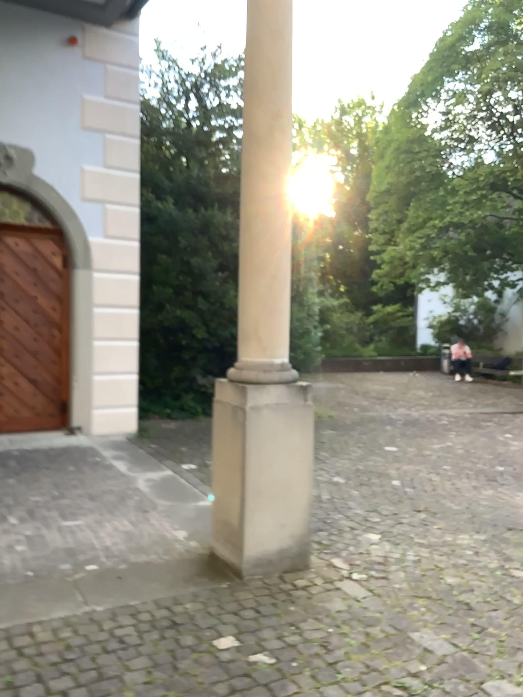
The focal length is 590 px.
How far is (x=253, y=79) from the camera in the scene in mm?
3051

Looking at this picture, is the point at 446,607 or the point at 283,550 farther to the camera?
the point at 283,550

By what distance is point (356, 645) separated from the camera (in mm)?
2395

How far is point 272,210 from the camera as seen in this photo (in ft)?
9.91

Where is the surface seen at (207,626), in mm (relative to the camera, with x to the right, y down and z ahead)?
(-223, 1194, 2455)

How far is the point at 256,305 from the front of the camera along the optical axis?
9.98 ft

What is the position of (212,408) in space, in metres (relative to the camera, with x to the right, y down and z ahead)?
(-0.26, 0.36, 3.15)

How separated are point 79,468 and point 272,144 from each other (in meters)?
3.03

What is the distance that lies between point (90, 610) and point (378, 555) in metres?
1.65

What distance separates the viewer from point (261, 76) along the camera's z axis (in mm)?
3020

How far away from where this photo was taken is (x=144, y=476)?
459 cm

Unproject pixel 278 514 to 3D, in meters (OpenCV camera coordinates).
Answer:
(0.09, 0.91, 3.07)

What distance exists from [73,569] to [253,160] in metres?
2.26

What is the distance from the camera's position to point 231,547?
3041 mm

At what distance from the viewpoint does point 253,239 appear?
9.93 ft

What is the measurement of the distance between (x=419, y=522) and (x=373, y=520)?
0.32 metres

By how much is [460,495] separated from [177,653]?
10.5ft

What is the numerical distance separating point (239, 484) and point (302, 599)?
0.61m

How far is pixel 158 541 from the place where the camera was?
3330 mm
